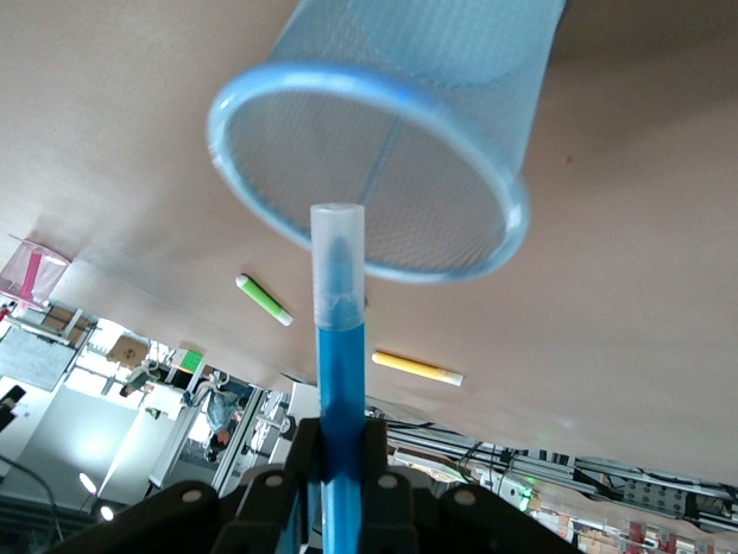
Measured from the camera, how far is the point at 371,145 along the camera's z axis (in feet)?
0.54

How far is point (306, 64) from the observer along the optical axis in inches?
3.93

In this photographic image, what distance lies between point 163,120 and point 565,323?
13.37 inches

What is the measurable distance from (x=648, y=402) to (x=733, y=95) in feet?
1.33

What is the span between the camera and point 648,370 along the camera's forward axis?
40.3 centimetres

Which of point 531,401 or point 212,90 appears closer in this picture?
point 212,90

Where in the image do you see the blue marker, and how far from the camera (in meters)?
[339,386], 0.140 meters

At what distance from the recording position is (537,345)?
0.44 m

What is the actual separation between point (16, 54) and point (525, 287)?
1.249ft

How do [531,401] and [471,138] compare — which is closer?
[471,138]

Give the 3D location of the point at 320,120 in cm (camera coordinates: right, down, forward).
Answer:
(-1.7, -5.4, 15.8)

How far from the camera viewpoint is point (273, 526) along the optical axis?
0.09m

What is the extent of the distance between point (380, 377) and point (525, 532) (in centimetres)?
73.9

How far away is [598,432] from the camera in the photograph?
2.166ft

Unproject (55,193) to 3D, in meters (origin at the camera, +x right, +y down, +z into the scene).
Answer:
(-0.355, -0.095, 0.522)

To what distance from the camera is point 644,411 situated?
0.51 metres

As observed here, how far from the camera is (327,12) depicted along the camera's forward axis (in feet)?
0.56

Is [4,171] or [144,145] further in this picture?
[4,171]
